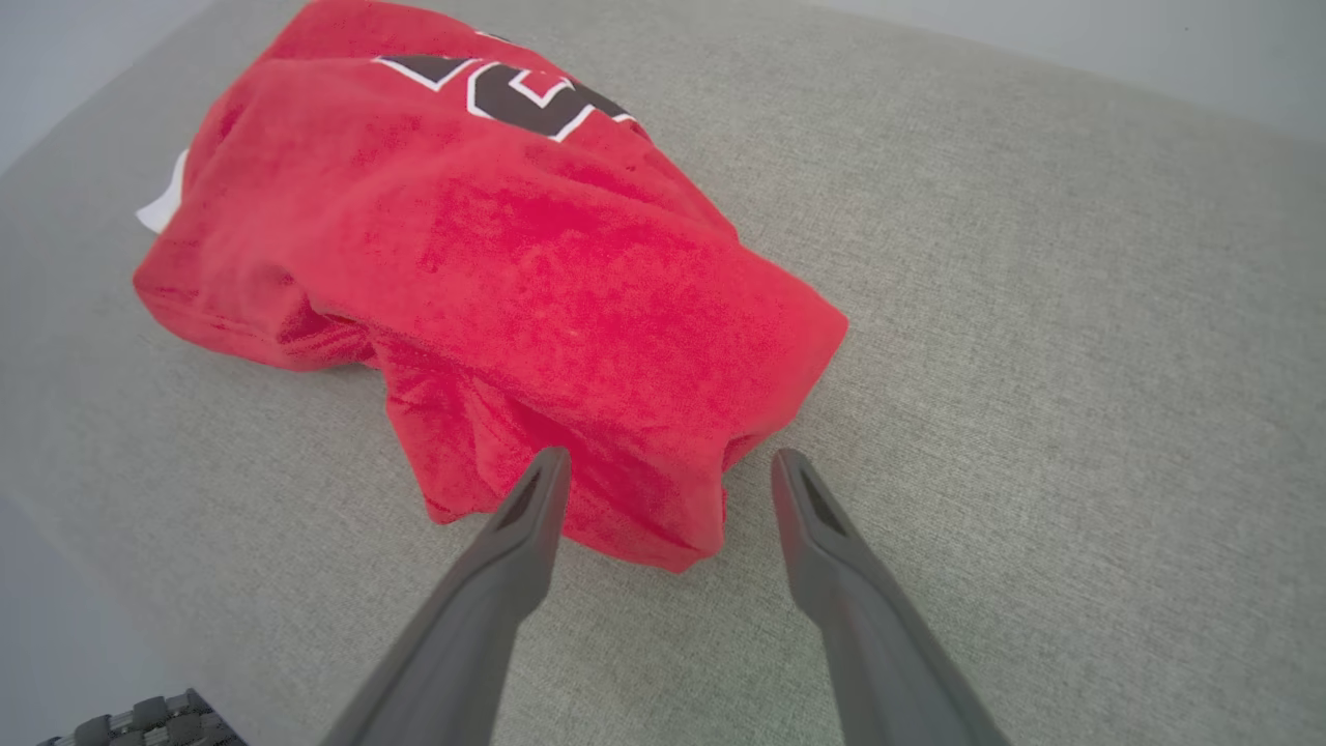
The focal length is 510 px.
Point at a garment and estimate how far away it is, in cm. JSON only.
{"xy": [439, 226], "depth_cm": 14.0}
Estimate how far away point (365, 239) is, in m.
0.14
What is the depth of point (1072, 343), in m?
0.19
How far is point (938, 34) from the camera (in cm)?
29.0
